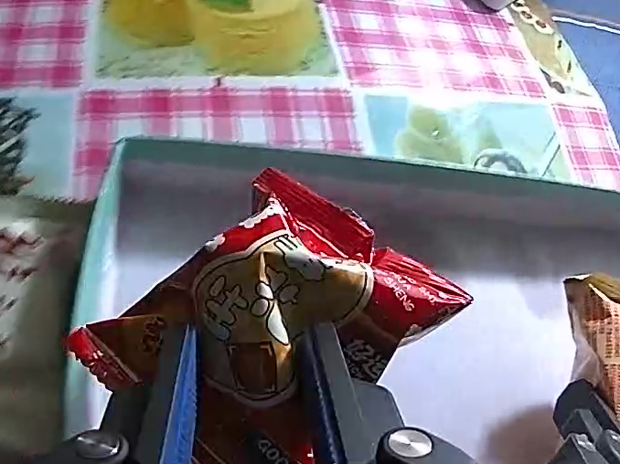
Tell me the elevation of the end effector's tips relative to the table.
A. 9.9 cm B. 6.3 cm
B
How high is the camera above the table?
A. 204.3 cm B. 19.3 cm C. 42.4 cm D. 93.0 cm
B
